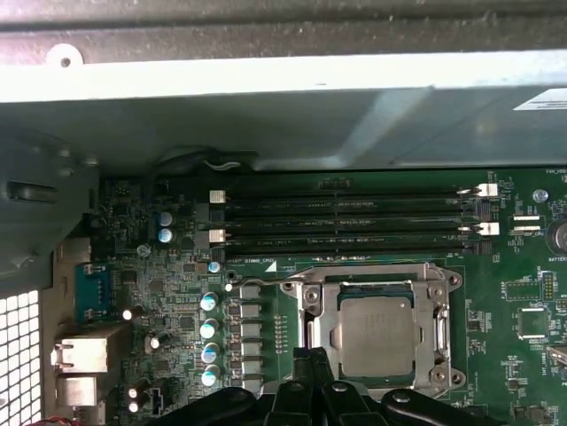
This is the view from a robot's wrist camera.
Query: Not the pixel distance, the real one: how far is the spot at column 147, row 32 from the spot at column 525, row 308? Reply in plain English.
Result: The distance is about 231 millimetres.
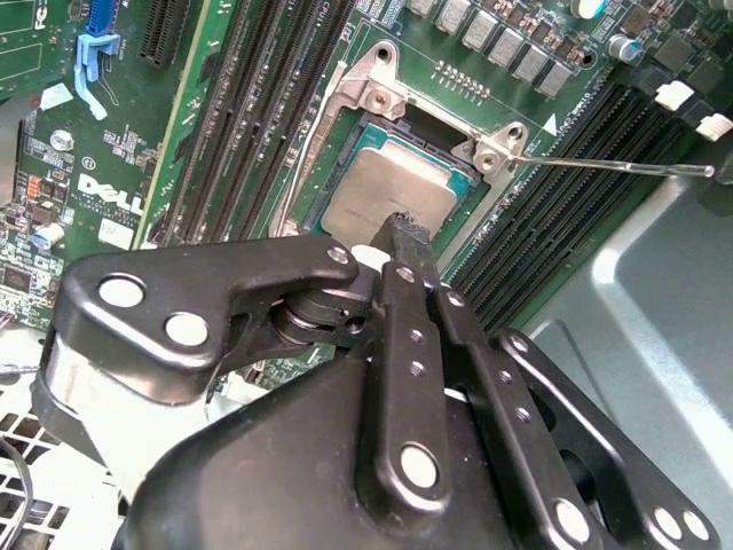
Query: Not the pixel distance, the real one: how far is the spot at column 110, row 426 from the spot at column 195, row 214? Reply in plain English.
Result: The distance is about 129 millimetres.
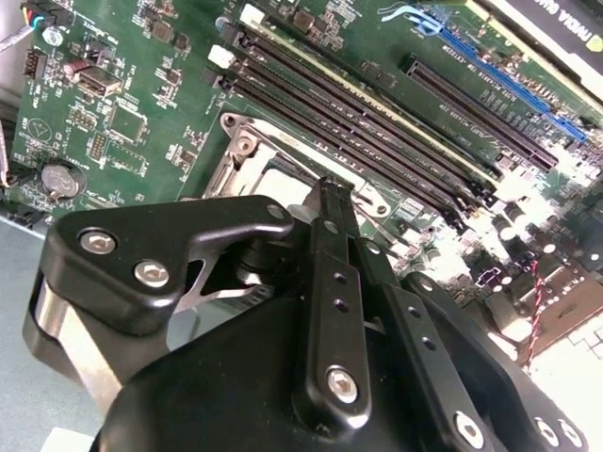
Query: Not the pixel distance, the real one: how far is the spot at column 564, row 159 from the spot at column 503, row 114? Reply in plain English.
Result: The distance is about 44 millimetres.
